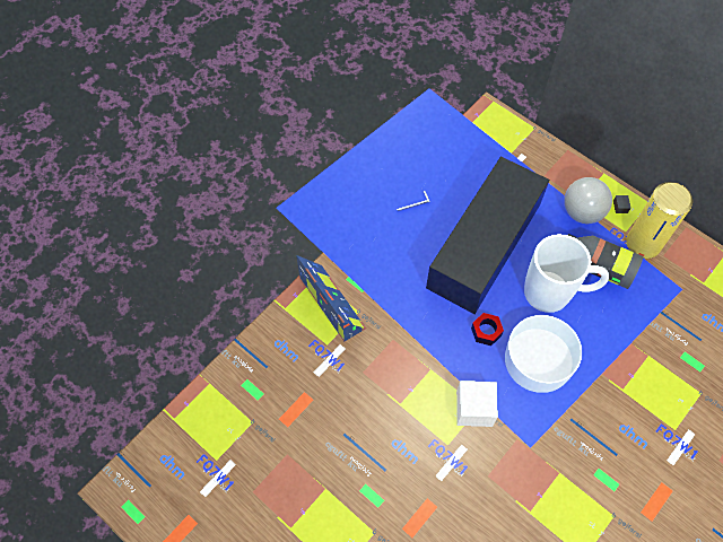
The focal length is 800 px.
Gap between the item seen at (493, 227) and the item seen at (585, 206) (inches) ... 1.2
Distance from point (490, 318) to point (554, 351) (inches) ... 3.9
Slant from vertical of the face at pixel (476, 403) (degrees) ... 90
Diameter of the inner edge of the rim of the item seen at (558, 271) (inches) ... 2.7
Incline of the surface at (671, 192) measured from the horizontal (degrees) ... 0
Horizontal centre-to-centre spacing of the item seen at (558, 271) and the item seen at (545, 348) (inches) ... 4.3
